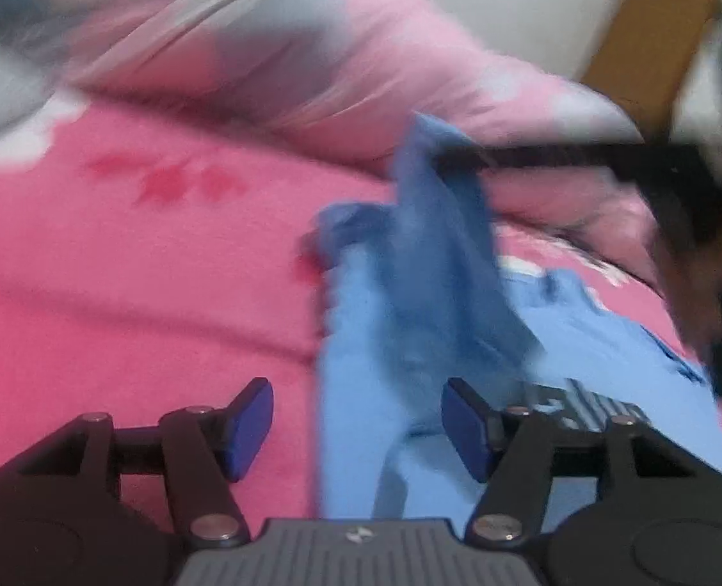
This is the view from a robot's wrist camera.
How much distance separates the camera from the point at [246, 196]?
347 millimetres.
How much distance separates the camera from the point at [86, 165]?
275 millimetres.
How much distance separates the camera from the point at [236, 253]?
272 millimetres.
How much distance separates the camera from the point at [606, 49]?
2208 millimetres.
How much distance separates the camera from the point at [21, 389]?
124 millimetres.
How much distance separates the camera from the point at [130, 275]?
205 millimetres.
